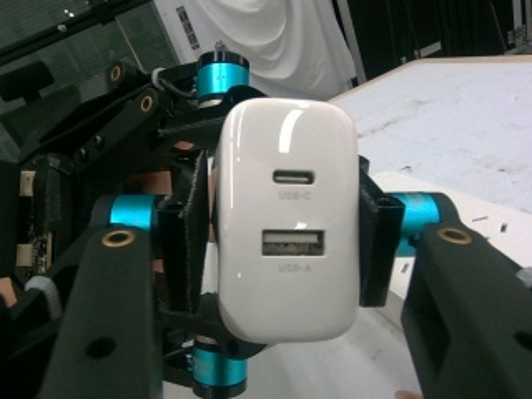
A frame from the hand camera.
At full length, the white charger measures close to 4.8 centimeters.
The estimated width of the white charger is 2.7 centimeters.
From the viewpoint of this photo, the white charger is 7.2 centimeters away.
